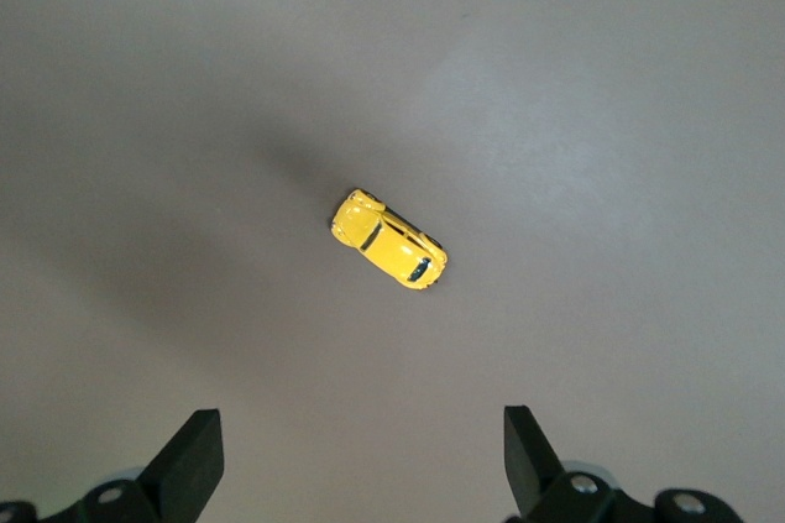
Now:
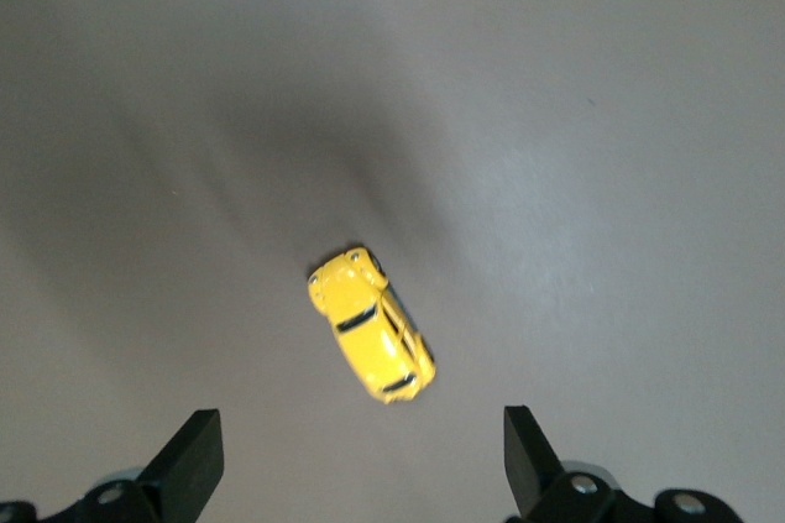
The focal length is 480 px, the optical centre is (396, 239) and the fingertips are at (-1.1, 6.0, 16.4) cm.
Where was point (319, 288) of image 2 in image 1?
[339, 229]
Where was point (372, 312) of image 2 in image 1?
[379, 227]
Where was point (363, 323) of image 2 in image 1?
[375, 237]
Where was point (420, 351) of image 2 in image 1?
[428, 243]
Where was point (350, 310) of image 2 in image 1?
[364, 234]
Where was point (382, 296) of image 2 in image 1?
[383, 215]
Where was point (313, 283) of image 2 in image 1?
[334, 228]
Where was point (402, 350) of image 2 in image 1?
[411, 244]
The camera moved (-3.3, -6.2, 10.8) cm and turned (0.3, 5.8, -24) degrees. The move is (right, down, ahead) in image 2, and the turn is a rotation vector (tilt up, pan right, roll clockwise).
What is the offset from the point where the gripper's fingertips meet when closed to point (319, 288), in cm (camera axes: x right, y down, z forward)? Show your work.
In image 1: (339, 229)
Lens distortion: small
With the camera's turn undone = (339, 229) rotated by (-0.3, -5.8, 24) degrees = (299, 198)
Disparity in y = 198 − 288 = -90 px
Pixels from centre = 198 − 239 = -41 px
Depth = (focal length × move down − pixels from centre × move ahead) / disparity = (480 × (-6.2) − (-41) × 10.8) / (-90) = (-2976 − (-442.8)) / (-90) = -2533.2 / (-90) = 28.1 cm
Right of the camera = (x − centre x) × depth / focal length = (319 − 396) × 28.1 / 480 = -4.5 cm
Down from the camera = (y − centre y) × depth / focal length = (288 − 239) × 28.1 / 480 = 2.9 cm
From the fingertips = (right, down, depth) − fingertips = (-4.5, 2.9, 28.1) − (-1.1, 6.0, 16.4) = (-3.4, -3.1, 11.7) cm
Between the fingers? no
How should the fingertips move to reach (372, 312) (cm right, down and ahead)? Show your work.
In image 1: (379, 227)
Lens distortion: small
With the camera's turn undone = (379, 227) rotated by (-0.3, -5.8, 24) degrees = (337, 213)
Disparity in y = 213 − 312 = -99 px
Pixels from centre = 213 − 239 = -26 px
Depth = (focal length × move down − pixels from centre × move ahead) / disparity = (480 × (-6.2) − (-26) × 10.8) / (-99) = (-2976 − (-280.8)) / (-99) = -2695.2 / (-99) = 27.2 cm
Right of the camera = (x − centre x) × depth / focal length = (372 − 396) × 27.2 / 480 = -1.4 cm
Down from the camera = (y − centre y) × depth / focal length = (312 − 239) × 27.2 / 480 = 4.1 cm
From the fingertips = (right, down, depth) − fingertips = (-1.4, 4.1, 27.2) − (-1.1, 6.0, 16.4) = (-0.3, -1.9, 10.8) cm
Between the fingers? no
